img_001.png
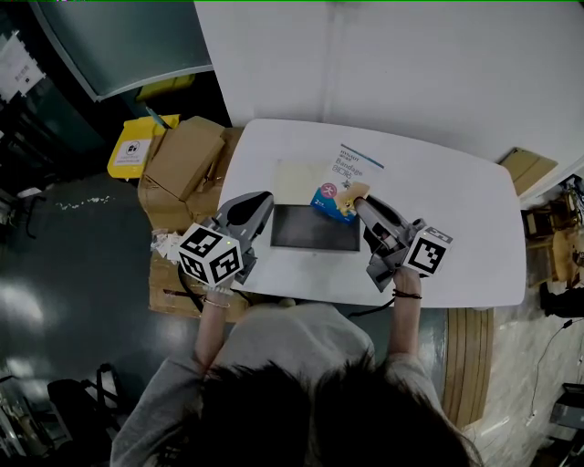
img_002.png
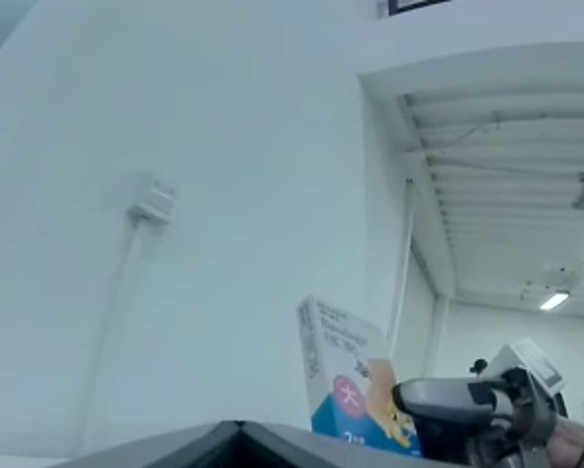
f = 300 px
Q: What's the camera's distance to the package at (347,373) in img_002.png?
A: 19.3 cm
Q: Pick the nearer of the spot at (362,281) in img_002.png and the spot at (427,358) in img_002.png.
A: the spot at (362,281) in img_002.png
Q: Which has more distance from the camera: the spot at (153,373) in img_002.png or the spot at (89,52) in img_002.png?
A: the spot at (153,373) in img_002.png
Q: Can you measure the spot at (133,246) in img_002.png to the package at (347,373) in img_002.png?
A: 46.8 cm
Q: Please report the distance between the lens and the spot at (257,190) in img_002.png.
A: 81.5 cm
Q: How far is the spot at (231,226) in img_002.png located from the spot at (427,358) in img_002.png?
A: 468.6 cm
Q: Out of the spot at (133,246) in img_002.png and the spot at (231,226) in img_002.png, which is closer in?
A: the spot at (133,246) in img_002.png
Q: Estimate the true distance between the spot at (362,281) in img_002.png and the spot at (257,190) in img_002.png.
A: 88.3 cm
